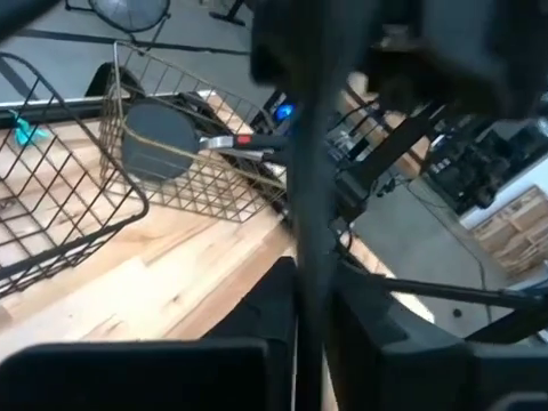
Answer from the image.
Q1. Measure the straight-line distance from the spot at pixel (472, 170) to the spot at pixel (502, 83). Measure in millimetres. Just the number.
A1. 2054

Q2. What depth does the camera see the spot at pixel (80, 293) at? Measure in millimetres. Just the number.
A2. 384

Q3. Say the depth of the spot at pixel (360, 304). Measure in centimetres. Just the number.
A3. 7.3

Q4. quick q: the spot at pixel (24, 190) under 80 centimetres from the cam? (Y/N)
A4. Y

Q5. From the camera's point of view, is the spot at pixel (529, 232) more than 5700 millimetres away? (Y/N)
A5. N

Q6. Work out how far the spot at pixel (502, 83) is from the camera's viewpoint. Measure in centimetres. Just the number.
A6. 14.1

